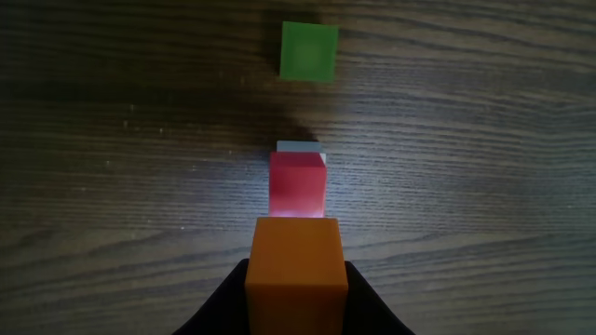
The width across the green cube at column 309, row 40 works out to 2.6 cm.
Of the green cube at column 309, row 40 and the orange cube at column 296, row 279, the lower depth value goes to the orange cube.
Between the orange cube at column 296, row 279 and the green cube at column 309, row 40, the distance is 10.9 cm.
